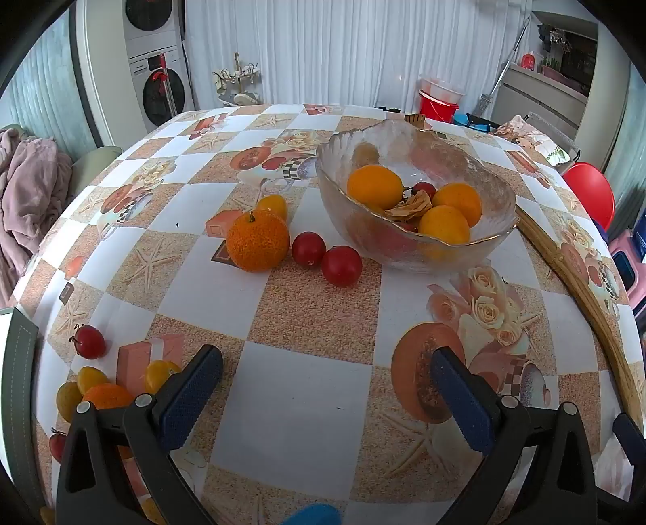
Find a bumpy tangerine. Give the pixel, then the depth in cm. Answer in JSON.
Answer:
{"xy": [259, 241], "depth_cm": 12.4}

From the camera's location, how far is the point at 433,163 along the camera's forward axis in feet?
0.555

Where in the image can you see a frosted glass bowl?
[416,194]

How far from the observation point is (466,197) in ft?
0.444

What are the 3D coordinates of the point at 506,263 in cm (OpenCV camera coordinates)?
(13.3, -0.9, 14.8)

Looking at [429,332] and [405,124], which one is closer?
[429,332]

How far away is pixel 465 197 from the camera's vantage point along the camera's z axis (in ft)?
0.444

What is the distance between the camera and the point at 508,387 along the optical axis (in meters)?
0.097

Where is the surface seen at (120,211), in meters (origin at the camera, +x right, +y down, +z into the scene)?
(-0.216, -0.068, 0.189)

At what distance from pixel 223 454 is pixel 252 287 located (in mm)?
90

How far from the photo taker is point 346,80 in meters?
1.554

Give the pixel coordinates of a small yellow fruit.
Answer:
(273, 207)

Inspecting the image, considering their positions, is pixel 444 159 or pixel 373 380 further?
pixel 444 159

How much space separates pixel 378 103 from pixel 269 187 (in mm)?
2120

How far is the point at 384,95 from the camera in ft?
5.373

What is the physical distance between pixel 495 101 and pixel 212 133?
2.360 metres

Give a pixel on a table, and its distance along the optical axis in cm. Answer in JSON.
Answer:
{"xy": [307, 408], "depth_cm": 9.9}

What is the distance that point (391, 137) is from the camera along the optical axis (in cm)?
16.5

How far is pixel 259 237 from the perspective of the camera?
0.124 meters

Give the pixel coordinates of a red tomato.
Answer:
(90, 341)

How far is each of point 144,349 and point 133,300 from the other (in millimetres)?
40
